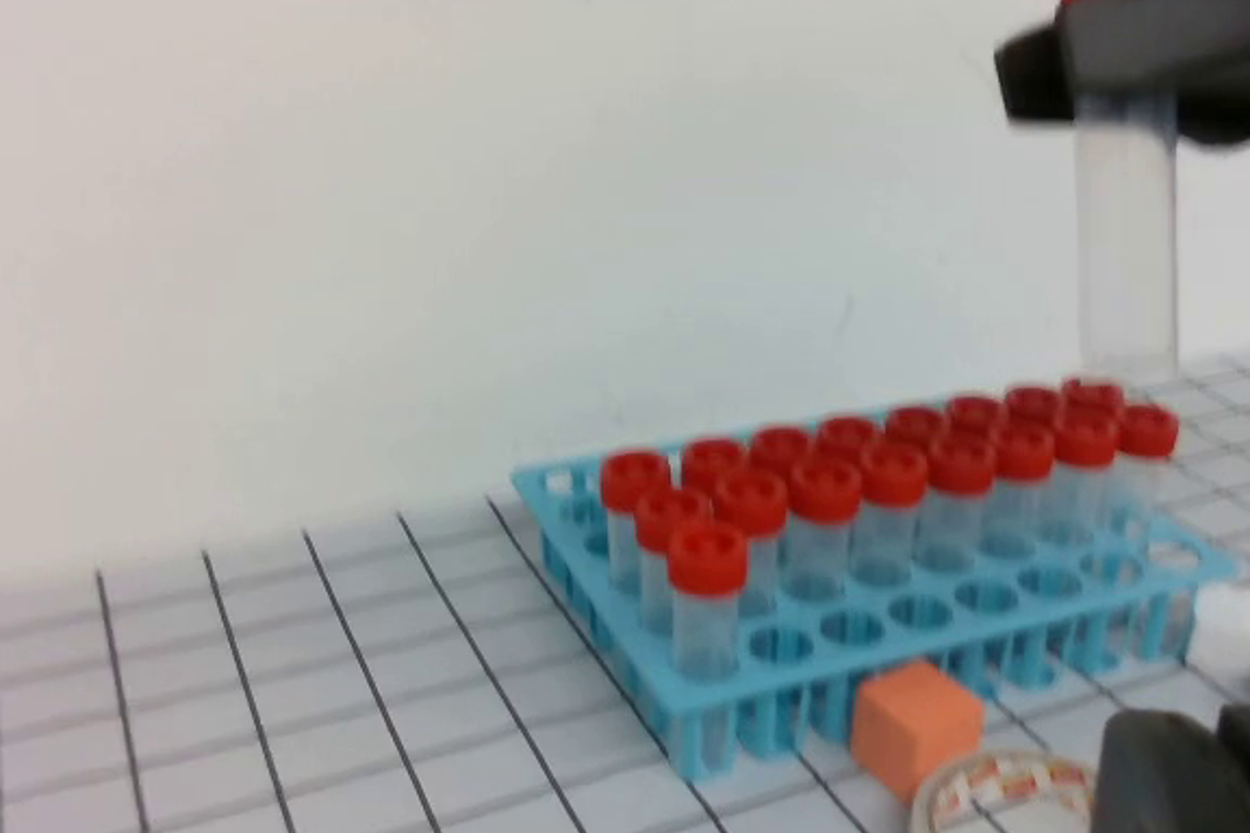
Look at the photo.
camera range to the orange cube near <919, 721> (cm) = 49.6
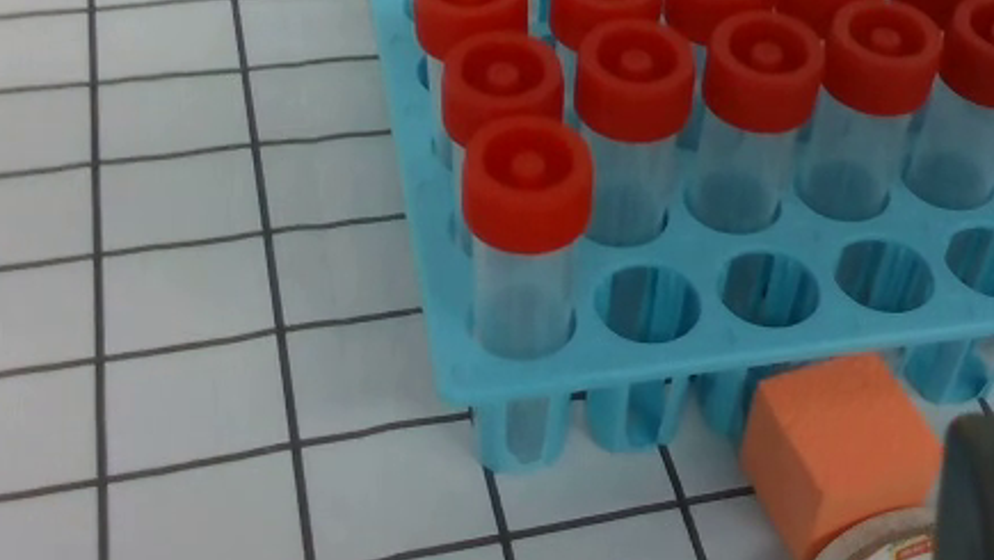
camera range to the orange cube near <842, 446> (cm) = 34.1
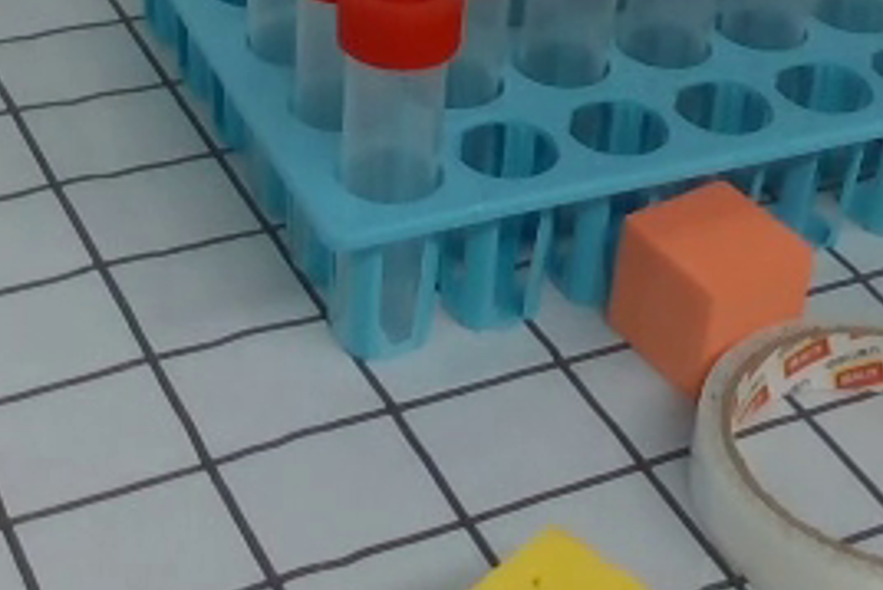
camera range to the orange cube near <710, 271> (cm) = 49.1
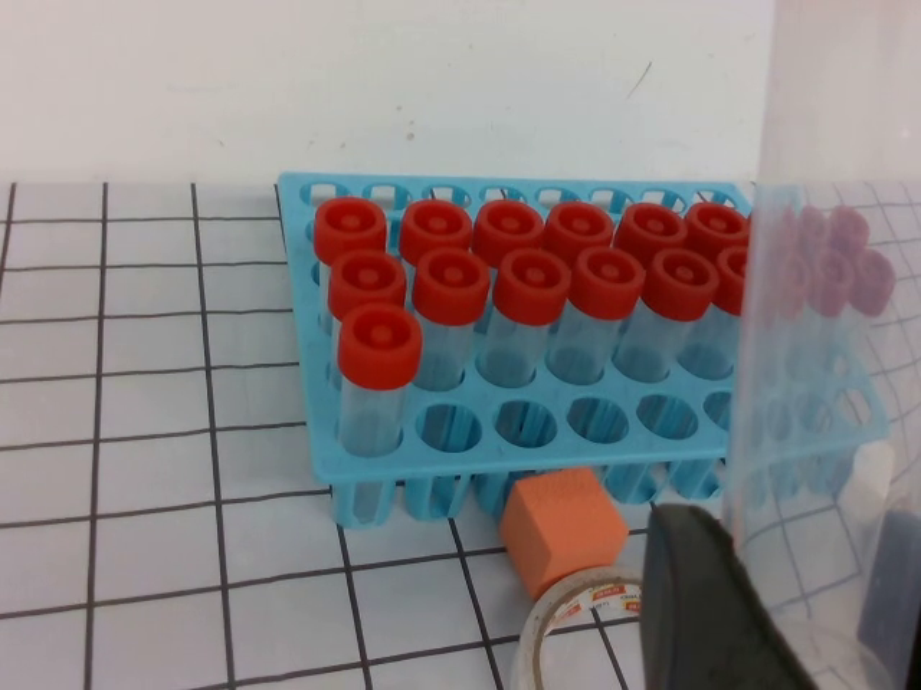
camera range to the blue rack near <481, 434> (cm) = 34.8
